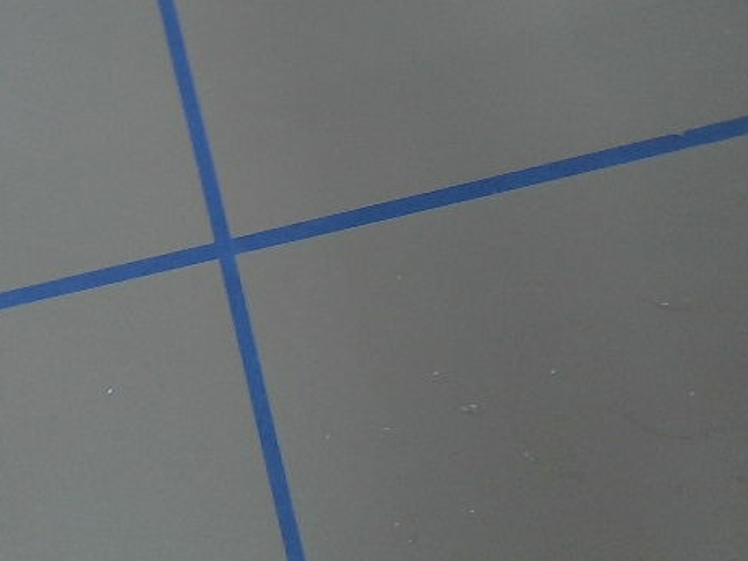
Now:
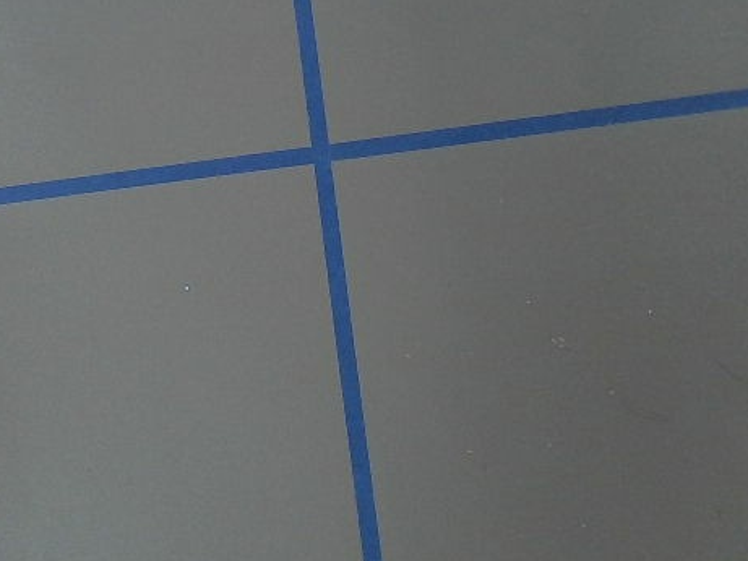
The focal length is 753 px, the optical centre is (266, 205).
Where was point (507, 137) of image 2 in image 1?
[397, 215]
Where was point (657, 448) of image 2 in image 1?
[573, 501]
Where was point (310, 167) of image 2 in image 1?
[215, 263]
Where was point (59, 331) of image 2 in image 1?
out of view
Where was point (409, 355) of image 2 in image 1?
[328, 436]
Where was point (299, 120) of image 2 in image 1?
[200, 219]
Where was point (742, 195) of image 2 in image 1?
[624, 248]
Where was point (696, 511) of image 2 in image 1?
[618, 559]
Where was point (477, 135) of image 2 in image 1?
[369, 216]
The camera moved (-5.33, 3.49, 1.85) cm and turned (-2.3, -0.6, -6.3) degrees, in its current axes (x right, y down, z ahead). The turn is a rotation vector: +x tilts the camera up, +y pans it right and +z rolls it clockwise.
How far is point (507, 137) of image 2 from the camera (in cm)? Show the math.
In image 1: (397, 215)
Lens distortion: small
With the camera's turn undone = (397, 215) rotated by (2.3, 0.6, 6.3) degrees = (405, 200)
Shift in x = 405 - 507 = -102 px
Pixels from centre = 405 - 266 = 139 px
Depth = (focal length * move right - pixels from centre * move ahead) / shift = (753 * (-5.33) - 139 * 1.85) / (-102) = (-4013.49 - 257.15) / (-102) = -4270.64 / (-102) = 41.9 cm
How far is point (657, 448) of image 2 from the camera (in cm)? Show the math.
In image 1: (573, 501)
Lens distortion: small
With the camera's turn undone = (573, 501) rotated by (2.3, 0.6, 6.3) degrees = (545, 500)
Shift in x = 545 - 657 = -112 px
Pixels from centre = 545 - 266 = 279 px
Depth = (focal length * move right - pixels from centre * move ahead) / shift = (753 * (-5.33) - 279 * 1.85) / (-112) = (-4013.49 - 516.15) / (-112) = -4529.64 / (-112) = 40.4 cm
